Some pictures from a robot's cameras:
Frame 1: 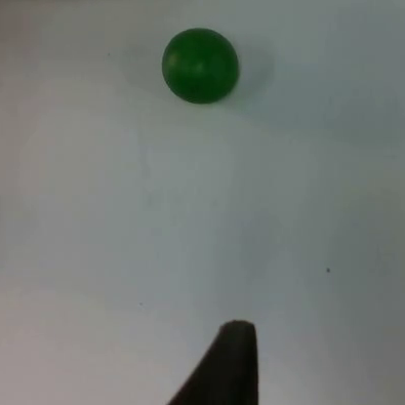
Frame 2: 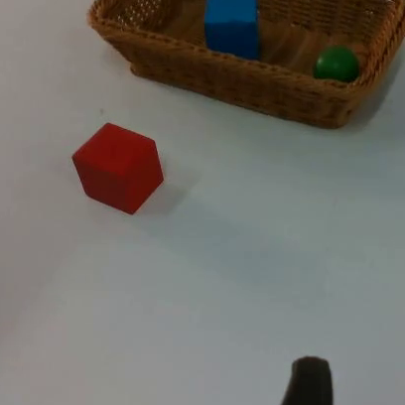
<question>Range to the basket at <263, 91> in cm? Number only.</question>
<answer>57.2</answer>
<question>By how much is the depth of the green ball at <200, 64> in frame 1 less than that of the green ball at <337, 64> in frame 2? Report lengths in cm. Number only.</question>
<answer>21.5</answer>
